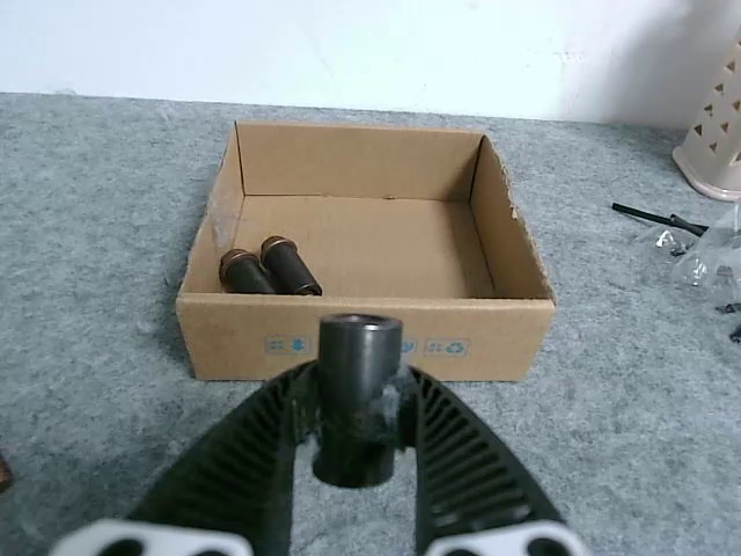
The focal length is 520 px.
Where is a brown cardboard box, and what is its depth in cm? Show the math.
Position in the image: (486, 343)
Edges: (191, 250), (537, 250)
Size in the image = 537 - 191 = 346 px
True size: about 15.3 cm
Distance from the camera = focal length * true size / size in the image = 520 * 15.3 / 346 = 23.0 cm
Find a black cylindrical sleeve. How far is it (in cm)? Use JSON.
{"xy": [360, 336], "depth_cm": 11.7}
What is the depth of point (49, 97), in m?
0.408
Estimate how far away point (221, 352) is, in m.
0.217
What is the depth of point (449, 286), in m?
0.288
